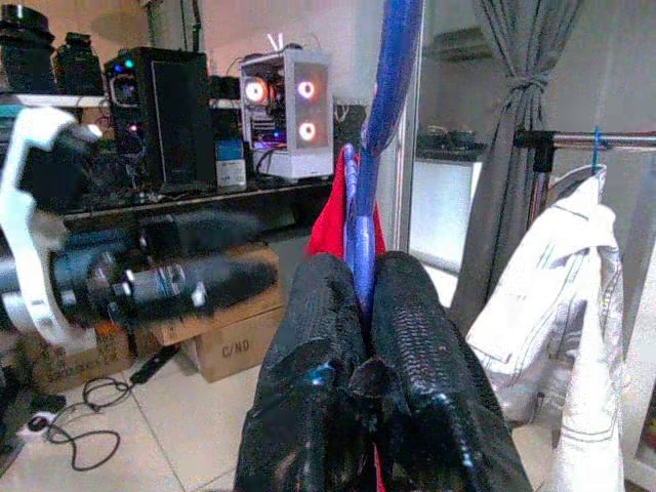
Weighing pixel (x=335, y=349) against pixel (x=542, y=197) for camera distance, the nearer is pixel (x=335, y=349).
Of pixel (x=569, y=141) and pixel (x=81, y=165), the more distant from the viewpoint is pixel (x=569, y=141).
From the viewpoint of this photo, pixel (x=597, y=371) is 18.0 inches away.
